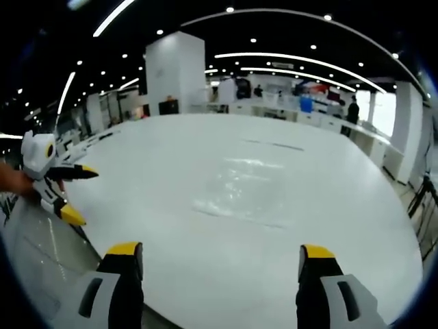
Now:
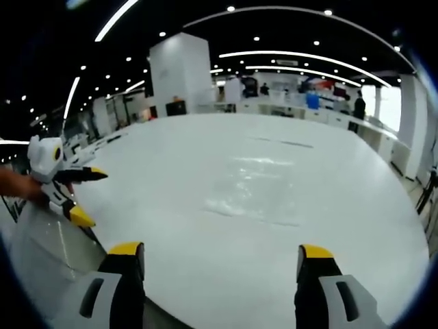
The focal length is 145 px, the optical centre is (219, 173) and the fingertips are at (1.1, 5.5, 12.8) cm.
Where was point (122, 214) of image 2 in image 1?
[112, 213]
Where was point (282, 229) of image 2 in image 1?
[272, 230]
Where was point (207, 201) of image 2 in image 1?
[195, 202]
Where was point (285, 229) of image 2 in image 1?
[274, 231]
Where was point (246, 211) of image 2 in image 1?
[234, 213]
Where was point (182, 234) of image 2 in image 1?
[172, 234]
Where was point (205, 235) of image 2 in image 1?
[194, 235]
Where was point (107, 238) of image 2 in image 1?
[97, 238]
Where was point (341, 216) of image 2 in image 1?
[331, 218]
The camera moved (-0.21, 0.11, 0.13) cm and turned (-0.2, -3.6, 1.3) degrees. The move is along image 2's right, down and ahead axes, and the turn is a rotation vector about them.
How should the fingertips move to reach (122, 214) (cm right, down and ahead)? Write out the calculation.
In image 1: (112, 213)
Lens distortion: too large to triangulate
Depth by eye ≈ 23.2 cm
Right of the camera ≈ -19.4 cm
Down from the camera ≈ 8.0 cm
Offset = (right, down, depth) - fingertips = (-19.4, 8.0, 23.2) - (1.1, 5.5, 12.8) = (-20.5, 2.5, 10.4) cm
Between the fingers? no
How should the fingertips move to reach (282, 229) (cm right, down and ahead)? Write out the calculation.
In image 1: (272, 230)
Lens distortion: too large to triangulate
Depth by eye ≈ 19.6 cm
Right of the camera ≈ 9.7 cm
Down from the camera ≈ 8.5 cm
Offset = (right, down, depth) - fingertips = (9.7, 8.5, 19.6) - (1.1, 5.5, 12.8) = (8.6, 3.0, 6.8) cm
Between the fingers? no
